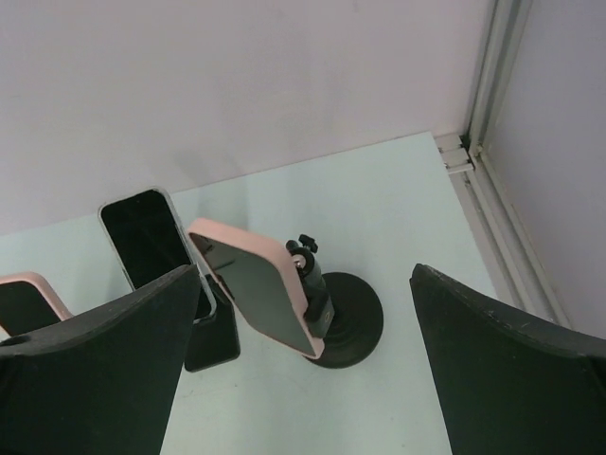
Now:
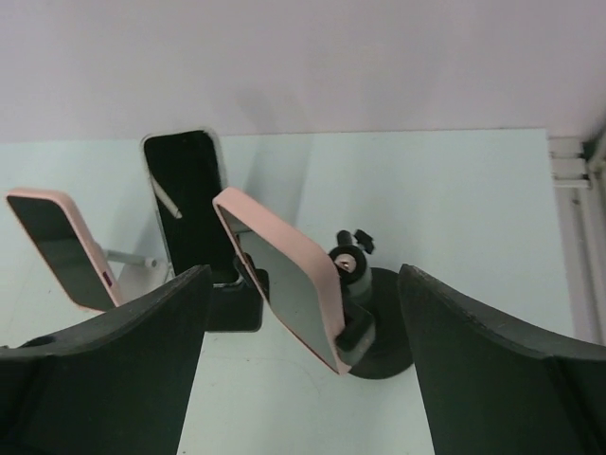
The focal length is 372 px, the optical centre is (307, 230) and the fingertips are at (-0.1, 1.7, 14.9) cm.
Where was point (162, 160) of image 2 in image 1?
[120, 223]
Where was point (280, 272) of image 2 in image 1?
[251, 272]
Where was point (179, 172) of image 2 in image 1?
[138, 229]
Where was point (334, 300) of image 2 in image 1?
[295, 281]
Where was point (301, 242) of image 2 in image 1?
[262, 241]
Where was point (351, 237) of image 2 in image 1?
[297, 242]
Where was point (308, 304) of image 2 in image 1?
[275, 295]
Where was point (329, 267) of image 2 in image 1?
[285, 255]
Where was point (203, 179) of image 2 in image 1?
[161, 230]
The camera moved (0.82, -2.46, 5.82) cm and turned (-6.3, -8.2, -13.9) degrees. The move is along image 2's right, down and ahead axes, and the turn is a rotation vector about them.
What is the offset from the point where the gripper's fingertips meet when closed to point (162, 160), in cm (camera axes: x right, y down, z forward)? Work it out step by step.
Match in image 1: (120, 223)
Lens distortion: small
Without the rotation = (120, 223) rotated by (6.3, 8.2, 13.9) degrees = (192, 147)
Shift in x = 192 - 162 = 30 px
Pixels from centre = 192 - 307 = -115 px
Depth = (focal length * move right - pixels from centre * move ahead) / shift = (372 * 0.82 - (-115) * 5.82) / 30 = (305.04 - (-669.3)) / 30 = 974.34 / 30 = 32.5 cm
Right of the camera = (x - centre x) * depth / focal length = (162 - 307) * 32.5 / 372 = -12.7 cm
Down from the camera = (y - centre y) * depth / focal length = (160 - 230) * 32.5 / 372 = -6.1 cm
From the fingertips = (right, down, depth) - fingertips = (-12.7, -6.1, 32.5) - (-0.1, 1.7, 14.9) = (-12.6, -7.8, 17.6) cm
Between the fingers? no
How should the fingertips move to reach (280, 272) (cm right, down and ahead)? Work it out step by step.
Match in image 1: (251, 272)
Lens distortion: small
Without the rotation = (251, 272) rotated by (6.3, 8.2, 13.9) degrees = (301, 223)
Shift in y = 223 - 272 = -49 px
Pixels from centre = 223 - 230 = -7 px
Depth = (focal length * move down - pixels from centre * move ahead) / shift = (372 * (-2.46) - (-7) * 5.82) / (-49) = (-915.12 - (-40.74)) / (-49) = -874.38 / (-49) = 17.8 cm
Right of the camera = (x - centre x) * depth / focal length = (280 - 307) * 17.8 / 372 = -1.3 cm
Down from the camera = (y - centre y) * depth / focal length = (272 - 230) * 17.8 / 372 = 2.0 cm
From the fingertips = (right, down, depth) - fingertips = (-1.3, 2.0, 17.8) - (-0.1, 1.7, 14.9) = (-1.2, 0.3, 2.9) cm
Between the fingers? no
